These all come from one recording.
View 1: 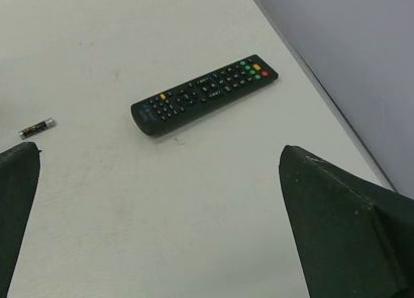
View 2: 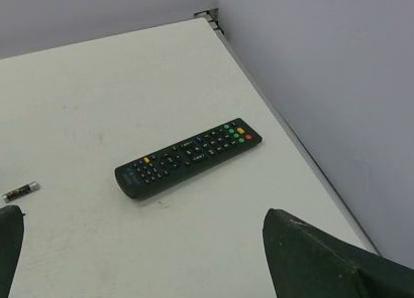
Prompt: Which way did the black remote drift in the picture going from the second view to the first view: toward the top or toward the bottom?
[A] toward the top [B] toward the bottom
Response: [A] toward the top

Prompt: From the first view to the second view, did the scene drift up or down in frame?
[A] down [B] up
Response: [A] down

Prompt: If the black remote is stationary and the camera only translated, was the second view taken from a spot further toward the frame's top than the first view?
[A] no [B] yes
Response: [B] yes

